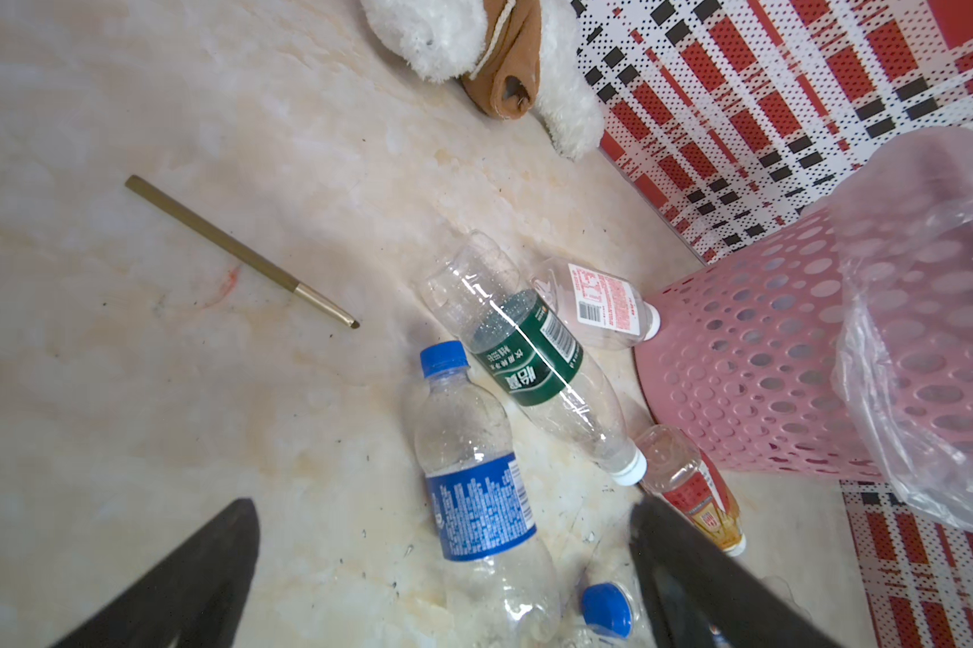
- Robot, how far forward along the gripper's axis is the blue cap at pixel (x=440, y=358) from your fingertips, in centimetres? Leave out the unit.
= 14.3
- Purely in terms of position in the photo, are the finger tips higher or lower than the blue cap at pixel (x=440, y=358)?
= Lower
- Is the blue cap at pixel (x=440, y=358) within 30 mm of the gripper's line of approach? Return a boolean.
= False
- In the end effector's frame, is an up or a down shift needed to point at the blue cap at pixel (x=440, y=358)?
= down
